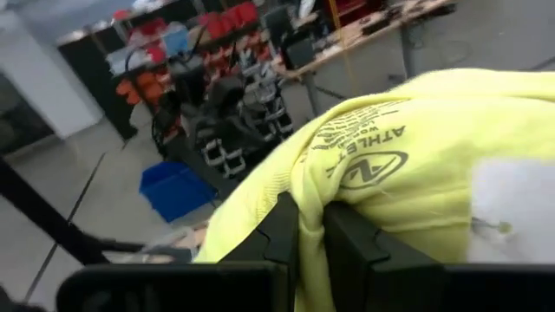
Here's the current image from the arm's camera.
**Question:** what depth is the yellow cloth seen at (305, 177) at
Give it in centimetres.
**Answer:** 10 cm

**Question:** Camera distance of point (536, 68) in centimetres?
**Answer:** 244 cm

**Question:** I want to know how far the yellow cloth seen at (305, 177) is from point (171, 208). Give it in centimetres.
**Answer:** 264 cm

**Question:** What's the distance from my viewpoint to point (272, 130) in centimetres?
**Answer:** 266 cm

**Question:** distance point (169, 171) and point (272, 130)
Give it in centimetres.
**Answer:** 105 cm

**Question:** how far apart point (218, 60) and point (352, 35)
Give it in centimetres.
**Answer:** 136 cm

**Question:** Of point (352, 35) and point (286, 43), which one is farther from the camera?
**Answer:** point (352, 35)

